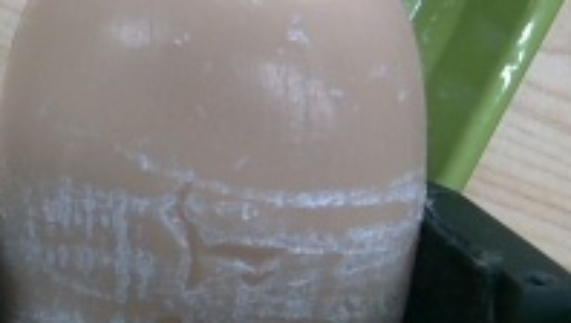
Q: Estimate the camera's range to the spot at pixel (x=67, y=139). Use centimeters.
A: 6.7
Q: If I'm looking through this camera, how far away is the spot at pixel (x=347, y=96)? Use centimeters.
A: 7.3
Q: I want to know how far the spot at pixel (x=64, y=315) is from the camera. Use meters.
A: 0.072
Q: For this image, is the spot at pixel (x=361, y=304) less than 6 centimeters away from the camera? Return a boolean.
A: false
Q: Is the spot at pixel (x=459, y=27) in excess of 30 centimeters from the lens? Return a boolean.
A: false
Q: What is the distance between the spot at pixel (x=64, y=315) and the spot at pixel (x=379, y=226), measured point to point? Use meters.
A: 0.040
